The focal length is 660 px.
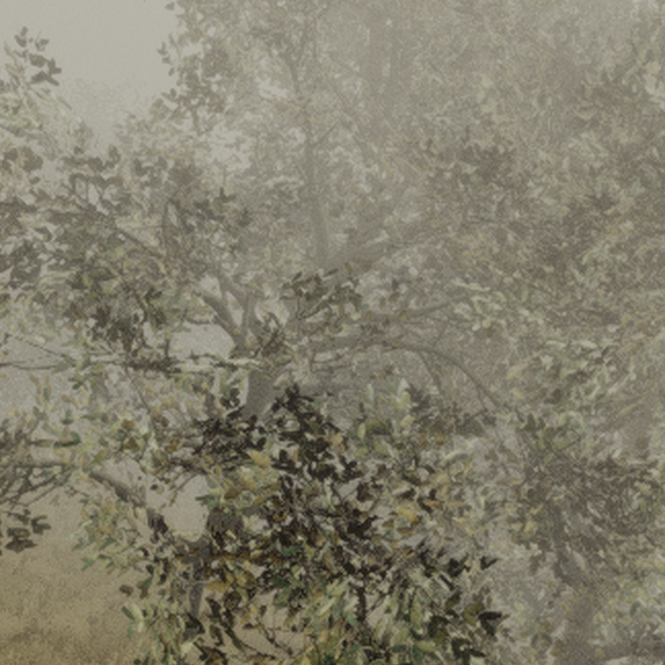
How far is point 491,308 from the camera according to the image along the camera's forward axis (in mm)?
8546

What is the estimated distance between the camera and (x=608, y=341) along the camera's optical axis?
6689mm

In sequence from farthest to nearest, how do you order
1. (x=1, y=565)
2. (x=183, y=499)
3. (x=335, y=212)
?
(x=183, y=499) > (x=1, y=565) > (x=335, y=212)

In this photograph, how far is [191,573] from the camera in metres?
7.89

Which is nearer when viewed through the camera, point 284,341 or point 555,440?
point 555,440

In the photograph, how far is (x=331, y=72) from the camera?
10.9m

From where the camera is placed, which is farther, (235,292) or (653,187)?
(235,292)

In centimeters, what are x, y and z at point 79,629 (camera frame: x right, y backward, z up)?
(-363, -1067, -421)

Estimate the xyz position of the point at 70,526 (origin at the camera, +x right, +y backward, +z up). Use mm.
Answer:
(-6688, -18627, -4841)

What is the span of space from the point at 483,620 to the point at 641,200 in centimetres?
455

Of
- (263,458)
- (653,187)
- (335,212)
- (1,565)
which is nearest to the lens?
(263,458)

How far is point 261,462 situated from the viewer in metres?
5.66

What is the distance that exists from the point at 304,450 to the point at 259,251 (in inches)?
247

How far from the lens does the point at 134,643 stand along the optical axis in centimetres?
1077

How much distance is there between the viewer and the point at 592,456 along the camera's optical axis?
30.0 feet

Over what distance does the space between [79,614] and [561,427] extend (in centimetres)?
855

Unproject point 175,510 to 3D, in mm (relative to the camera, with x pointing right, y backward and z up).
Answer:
(-5964, -27491, -6653)

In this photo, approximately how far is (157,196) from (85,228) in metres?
3.74

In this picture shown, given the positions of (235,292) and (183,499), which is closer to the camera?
(235,292)

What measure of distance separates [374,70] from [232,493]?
25.9ft

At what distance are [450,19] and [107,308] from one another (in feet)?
20.5

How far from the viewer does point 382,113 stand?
1078 centimetres

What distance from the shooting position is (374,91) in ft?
36.3
